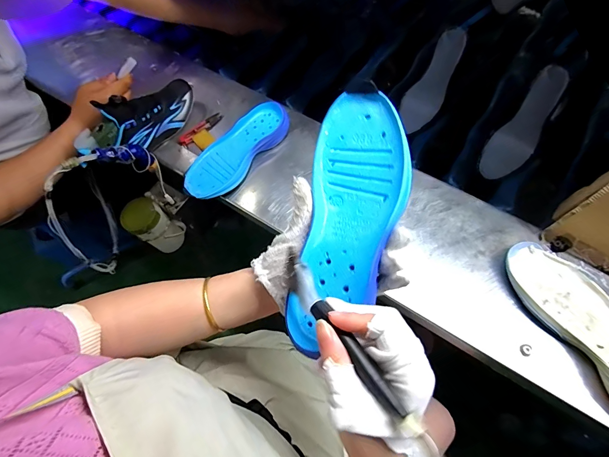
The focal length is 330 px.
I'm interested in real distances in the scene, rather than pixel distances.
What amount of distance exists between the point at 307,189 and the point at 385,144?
0.286 feet

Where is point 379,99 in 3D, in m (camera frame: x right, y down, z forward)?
(0.072, -0.124, 0.317)

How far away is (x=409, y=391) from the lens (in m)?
0.221

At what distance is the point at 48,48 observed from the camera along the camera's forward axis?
2.586ft

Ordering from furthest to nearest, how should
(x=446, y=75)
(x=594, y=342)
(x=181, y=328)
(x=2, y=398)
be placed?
(x=446, y=75) → (x=594, y=342) → (x=181, y=328) → (x=2, y=398)

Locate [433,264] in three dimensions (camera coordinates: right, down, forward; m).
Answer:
(0.214, 0.059, 0.549)

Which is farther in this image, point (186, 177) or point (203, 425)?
point (186, 177)

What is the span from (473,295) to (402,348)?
1.174 feet

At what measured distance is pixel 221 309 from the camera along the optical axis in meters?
0.354

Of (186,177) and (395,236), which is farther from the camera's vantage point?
(186,177)

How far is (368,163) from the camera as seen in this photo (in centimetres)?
32.7

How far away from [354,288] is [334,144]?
0.146 meters

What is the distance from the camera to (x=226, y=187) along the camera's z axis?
23.53 inches

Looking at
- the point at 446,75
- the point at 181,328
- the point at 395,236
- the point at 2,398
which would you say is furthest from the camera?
the point at 446,75

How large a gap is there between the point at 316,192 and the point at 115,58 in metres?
0.735

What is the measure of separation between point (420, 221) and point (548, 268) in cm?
20.3

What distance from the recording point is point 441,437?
62.7 centimetres

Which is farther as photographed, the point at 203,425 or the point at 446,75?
the point at 446,75

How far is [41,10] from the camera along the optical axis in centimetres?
61.3

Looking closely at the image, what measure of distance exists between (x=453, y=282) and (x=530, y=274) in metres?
0.113

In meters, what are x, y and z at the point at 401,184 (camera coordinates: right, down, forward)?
(0.091, -0.041, 0.311)

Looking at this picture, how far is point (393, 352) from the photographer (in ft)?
0.744

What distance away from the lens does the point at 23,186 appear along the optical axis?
58.4cm
